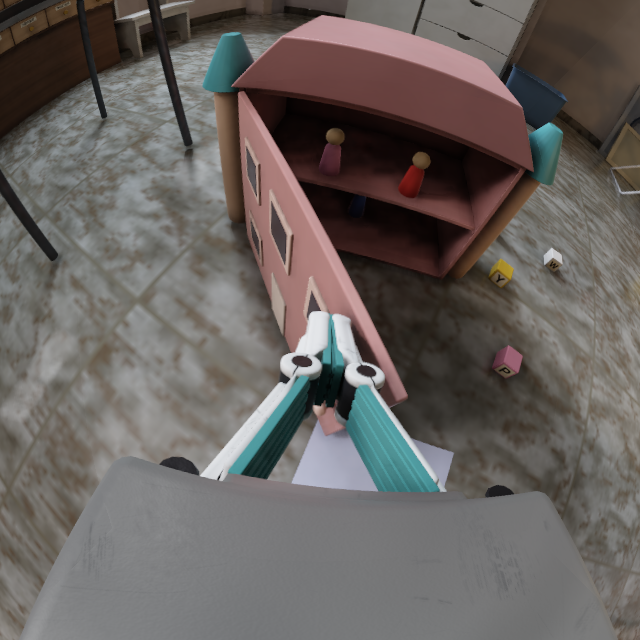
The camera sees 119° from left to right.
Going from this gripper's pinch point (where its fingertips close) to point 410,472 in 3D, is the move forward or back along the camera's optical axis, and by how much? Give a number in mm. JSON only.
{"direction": "back", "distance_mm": 92}

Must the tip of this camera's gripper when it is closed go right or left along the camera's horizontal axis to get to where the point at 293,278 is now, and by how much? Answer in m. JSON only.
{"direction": "left", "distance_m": 0.029}

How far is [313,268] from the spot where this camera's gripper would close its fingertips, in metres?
0.066

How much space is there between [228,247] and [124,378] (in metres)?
0.273

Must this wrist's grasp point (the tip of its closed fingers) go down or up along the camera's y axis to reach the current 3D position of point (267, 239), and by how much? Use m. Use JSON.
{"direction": "up", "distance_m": 0.107}

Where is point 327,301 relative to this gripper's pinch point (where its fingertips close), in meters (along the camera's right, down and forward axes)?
(0.001, -0.026, 0.037)

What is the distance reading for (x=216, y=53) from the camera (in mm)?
253

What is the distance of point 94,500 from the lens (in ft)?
0.114

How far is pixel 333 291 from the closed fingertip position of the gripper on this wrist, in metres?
0.037

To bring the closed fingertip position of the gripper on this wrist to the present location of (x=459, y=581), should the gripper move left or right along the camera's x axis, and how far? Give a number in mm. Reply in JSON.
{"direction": "right", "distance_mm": 18}

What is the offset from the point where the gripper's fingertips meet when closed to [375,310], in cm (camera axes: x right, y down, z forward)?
(8.4, -2.8, 31.1)

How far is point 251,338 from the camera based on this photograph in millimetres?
437

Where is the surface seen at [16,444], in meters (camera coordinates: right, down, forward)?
(-0.499, 0.205, 0.297)

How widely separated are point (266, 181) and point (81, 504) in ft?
1.618

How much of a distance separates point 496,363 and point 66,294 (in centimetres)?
76.3

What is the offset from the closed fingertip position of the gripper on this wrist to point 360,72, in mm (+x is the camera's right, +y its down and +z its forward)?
(37, -265, 69)

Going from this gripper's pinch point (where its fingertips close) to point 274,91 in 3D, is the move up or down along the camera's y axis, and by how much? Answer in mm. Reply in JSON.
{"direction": "up", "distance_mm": 273}

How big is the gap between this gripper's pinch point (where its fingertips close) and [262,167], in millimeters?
196

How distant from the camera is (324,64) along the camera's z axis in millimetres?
239

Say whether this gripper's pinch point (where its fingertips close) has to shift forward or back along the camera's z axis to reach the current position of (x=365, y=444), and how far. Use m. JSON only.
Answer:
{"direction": "back", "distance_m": 0.065}
